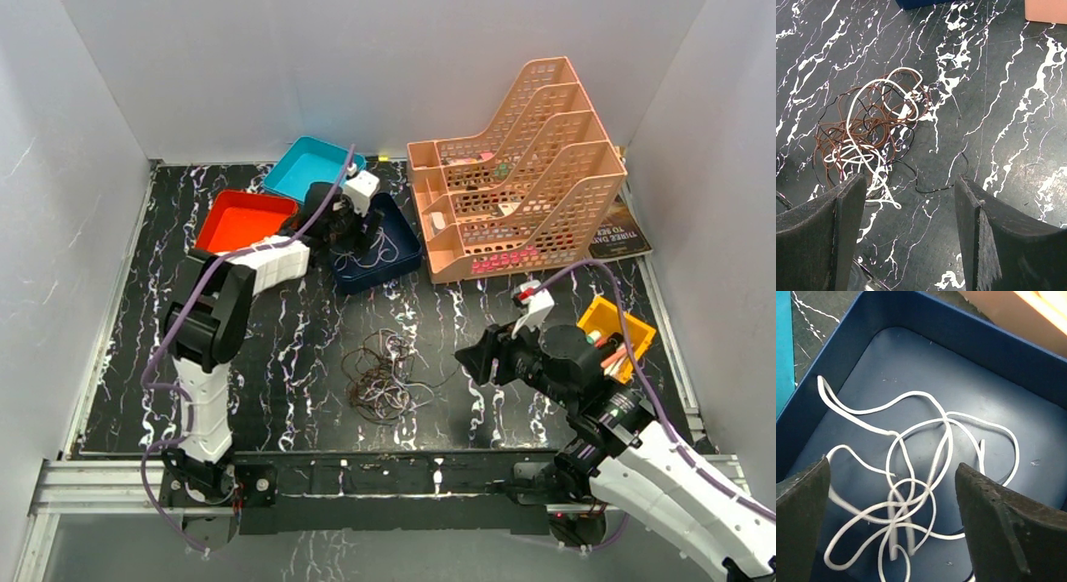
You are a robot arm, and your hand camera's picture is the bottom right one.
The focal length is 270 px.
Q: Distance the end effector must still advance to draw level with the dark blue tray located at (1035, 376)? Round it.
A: about 6cm
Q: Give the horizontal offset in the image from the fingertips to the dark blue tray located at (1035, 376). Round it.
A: right: 9cm
